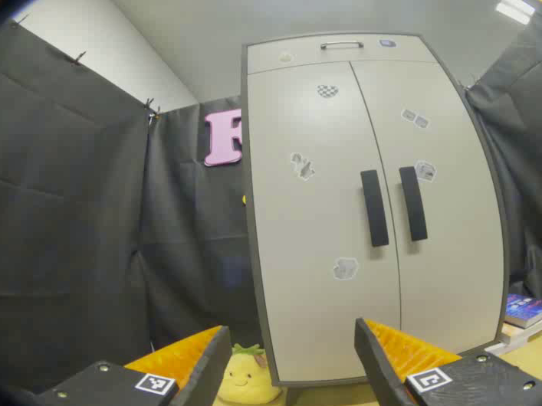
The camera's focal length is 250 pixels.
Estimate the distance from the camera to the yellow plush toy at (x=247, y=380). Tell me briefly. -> Approximately 48.8 cm.
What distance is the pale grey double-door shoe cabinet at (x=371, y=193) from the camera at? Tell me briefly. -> Looks like 41.3 cm.
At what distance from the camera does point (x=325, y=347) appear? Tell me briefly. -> That's 41.9 cm.
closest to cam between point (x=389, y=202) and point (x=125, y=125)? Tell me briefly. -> Point (x=389, y=202), it seems.
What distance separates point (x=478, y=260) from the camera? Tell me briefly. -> It's about 36.2 cm away.
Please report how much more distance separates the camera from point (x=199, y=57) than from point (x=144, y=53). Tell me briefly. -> 44.1 cm.
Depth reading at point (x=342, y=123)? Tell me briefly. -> About 48.9 cm.
